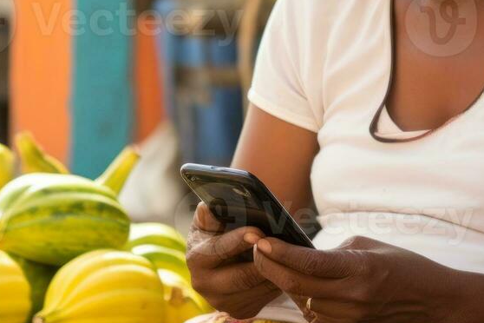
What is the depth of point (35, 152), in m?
2.861
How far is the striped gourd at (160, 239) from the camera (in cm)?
282.0
